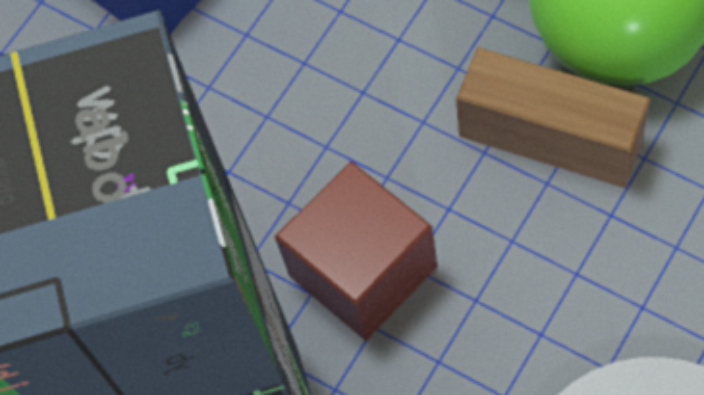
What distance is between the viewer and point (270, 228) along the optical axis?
514mm

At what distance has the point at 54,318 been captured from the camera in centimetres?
28.2

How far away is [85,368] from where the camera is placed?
29.9cm

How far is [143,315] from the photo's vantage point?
285mm

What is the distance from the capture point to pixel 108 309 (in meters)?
0.282

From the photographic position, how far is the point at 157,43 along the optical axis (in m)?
0.306
